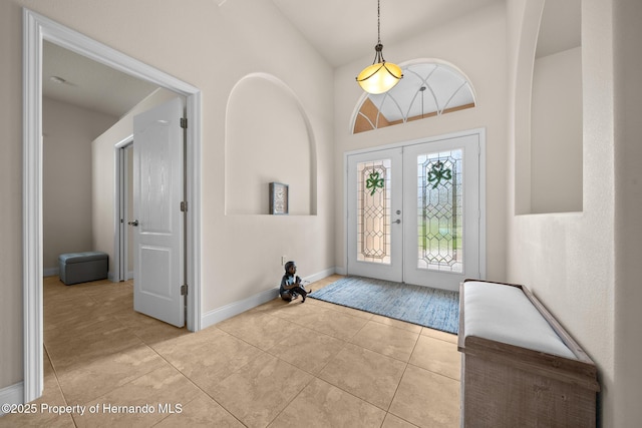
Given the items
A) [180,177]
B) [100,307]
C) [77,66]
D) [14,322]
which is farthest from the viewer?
[77,66]

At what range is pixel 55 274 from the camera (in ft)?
14.0

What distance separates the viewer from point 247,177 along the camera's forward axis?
2689mm

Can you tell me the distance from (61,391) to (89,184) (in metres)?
4.86

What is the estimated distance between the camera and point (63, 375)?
1514 mm

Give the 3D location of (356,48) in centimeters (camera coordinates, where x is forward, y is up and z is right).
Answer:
(370, 259, 56)

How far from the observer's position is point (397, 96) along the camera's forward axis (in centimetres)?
357

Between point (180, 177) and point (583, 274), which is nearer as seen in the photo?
point (583, 274)

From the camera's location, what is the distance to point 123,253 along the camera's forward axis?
380 centimetres

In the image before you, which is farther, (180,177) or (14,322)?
(180,177)

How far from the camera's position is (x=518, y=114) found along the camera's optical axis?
2.23m

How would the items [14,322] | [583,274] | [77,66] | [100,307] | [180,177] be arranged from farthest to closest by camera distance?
[77,66], [100,307], [180,177], [14,322], [583,274]

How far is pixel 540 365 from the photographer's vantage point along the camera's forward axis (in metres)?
0.83

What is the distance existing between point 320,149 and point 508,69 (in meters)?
2.51

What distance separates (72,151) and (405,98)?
6.20 metres

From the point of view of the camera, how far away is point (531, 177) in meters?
2.22

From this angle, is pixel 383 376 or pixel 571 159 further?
pixel 571 159

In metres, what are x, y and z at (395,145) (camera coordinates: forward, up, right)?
(3.53, 1.02, 1.12)

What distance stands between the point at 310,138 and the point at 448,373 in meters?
3.27

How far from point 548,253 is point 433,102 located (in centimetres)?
270

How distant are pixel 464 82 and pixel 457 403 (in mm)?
3536

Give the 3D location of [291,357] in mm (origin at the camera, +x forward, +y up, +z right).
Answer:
(1708, -1038, -214)

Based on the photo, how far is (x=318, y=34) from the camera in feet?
11.4
